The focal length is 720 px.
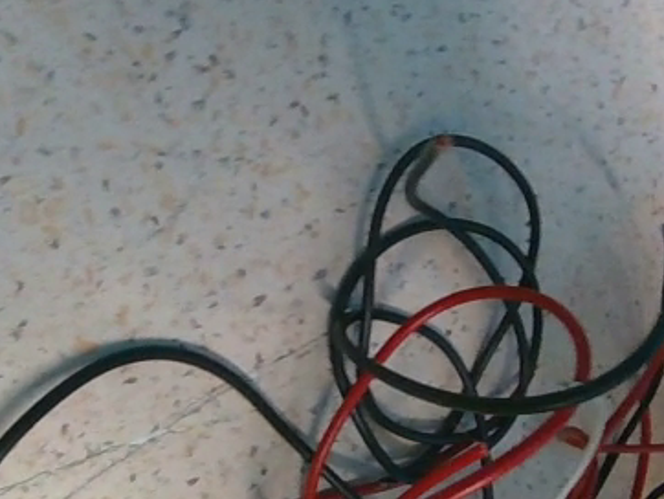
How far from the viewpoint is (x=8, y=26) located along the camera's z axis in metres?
0.128

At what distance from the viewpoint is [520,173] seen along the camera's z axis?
20.5 centimetres

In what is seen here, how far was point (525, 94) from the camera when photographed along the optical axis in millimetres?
220

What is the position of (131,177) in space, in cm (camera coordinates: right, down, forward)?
(-4.2, -1.5, 14.7)

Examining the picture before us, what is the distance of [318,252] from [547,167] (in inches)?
3.68

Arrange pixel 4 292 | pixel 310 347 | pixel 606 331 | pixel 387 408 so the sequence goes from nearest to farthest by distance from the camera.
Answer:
pixel 4 292 → pixel 310 347 → pixel 387 408 → pixel 606 331

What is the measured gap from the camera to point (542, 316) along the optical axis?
23.2 centimetres

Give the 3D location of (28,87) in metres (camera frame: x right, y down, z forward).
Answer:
(-0.057, -0.031, 0.132)

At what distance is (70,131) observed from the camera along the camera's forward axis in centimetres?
13.8

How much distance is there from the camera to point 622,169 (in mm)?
259

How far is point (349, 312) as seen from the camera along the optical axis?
0.611ft

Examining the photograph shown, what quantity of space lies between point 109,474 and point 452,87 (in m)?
0.133

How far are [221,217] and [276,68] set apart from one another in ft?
0.120

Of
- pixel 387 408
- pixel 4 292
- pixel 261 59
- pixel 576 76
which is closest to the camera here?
pixel 4 292

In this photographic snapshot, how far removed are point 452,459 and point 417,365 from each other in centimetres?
2.9

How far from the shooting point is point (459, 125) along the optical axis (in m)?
0.205

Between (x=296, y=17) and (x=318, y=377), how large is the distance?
0.295 feet

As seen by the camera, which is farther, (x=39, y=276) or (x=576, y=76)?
(x=576, y=76)

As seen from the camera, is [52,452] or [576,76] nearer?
[52,452]

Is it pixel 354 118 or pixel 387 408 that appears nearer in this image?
pixel 354 118

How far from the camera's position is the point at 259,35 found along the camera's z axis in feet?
0.526

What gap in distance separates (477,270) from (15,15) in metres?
0.145

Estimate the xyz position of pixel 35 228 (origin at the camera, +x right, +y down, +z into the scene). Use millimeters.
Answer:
(-58, -4, 137)
